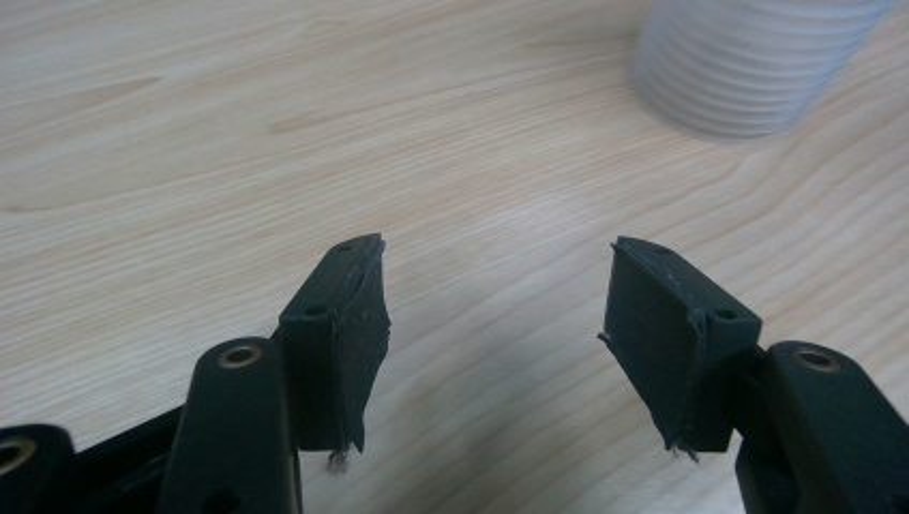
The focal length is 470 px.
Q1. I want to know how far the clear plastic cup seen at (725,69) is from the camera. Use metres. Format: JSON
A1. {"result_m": 0.157}

